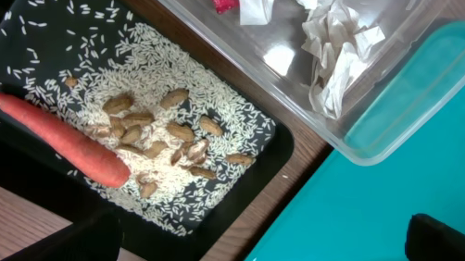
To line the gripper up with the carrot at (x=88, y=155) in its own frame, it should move 16 centimetres to the left and 8 centimetres down.
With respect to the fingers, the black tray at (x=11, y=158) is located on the left.
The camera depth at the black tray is 27 centimetres.
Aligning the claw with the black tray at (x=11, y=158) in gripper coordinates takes 23 centimetres to the left and 8 centimetres down.
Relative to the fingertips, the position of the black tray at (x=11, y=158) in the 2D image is higher.
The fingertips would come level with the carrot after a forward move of 15 centimetres.
